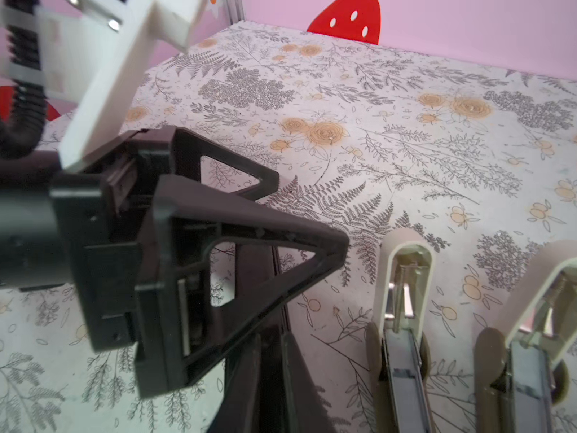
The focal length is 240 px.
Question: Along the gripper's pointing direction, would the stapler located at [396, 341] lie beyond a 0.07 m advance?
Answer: Nope.

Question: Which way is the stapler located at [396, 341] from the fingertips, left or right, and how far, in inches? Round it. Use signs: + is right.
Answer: +3

